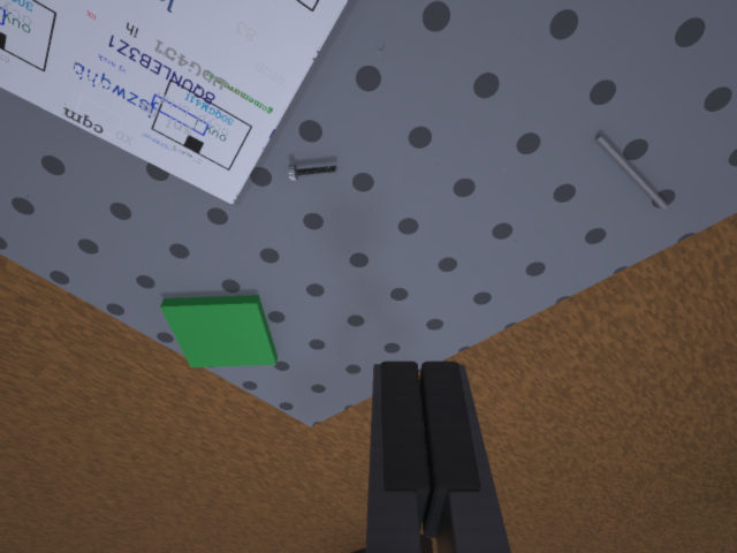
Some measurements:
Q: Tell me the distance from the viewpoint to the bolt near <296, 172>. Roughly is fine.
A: About 28 cm.
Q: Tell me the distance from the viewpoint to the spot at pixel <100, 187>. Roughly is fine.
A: About 30 cm.
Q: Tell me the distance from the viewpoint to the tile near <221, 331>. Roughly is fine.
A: About 37 cm.
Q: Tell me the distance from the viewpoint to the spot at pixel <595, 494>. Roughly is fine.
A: About 236 cm.
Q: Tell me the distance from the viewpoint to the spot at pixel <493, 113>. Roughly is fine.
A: About 26 cm.
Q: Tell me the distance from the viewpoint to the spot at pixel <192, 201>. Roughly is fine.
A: About 30 cm.
